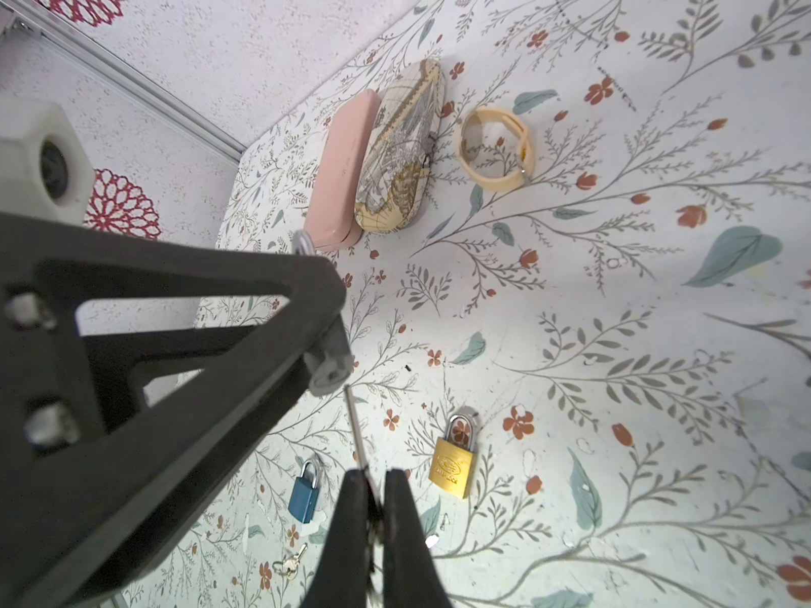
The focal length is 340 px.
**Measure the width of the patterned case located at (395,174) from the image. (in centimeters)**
Looks like 5.9 centimeters.

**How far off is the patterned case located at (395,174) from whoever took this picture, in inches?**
The patterned case located at (395,174) sits about 11.1 inches away.

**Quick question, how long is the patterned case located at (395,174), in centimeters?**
Best guess, 15.7 centimeters.

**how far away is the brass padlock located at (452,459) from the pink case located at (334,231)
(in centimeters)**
approx 21.2 centimeters

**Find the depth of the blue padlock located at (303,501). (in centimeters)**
Around 27.4 centimeters.

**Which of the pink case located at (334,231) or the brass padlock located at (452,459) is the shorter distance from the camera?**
Pretty sure it's the brass padlock.

